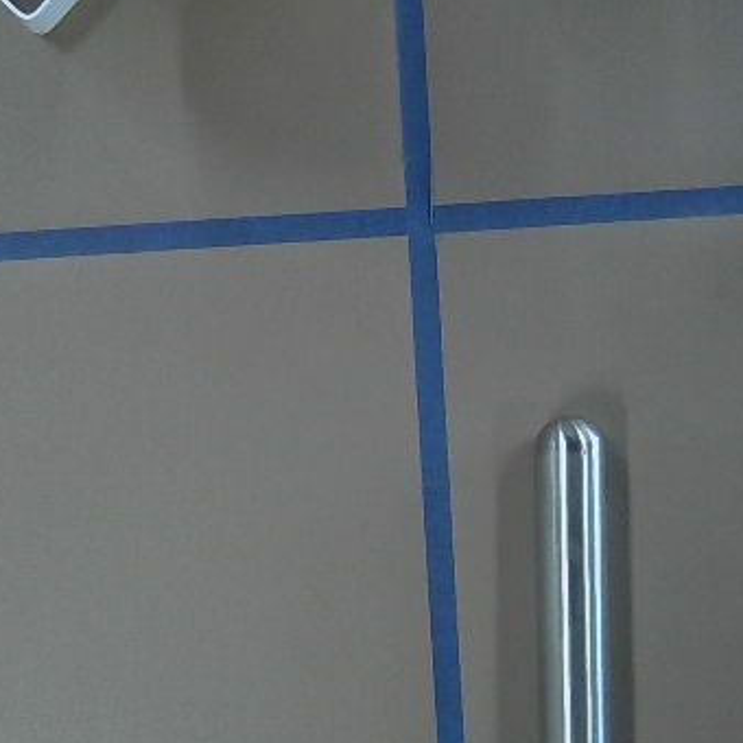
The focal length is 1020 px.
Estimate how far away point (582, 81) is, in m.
0.355
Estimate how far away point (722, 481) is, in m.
0.365
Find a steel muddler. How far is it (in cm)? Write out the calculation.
Location: (575, 687)
Endpoints: (543, 715), (612, 715)
Size in the image = 612 - 543 = 69 px
Actual size ≈ 2.5 cm
Distance = focal length · actual size / size in the image = 1020 · 2.5 / 69 = 37.0 cm
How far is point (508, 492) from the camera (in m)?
0.366
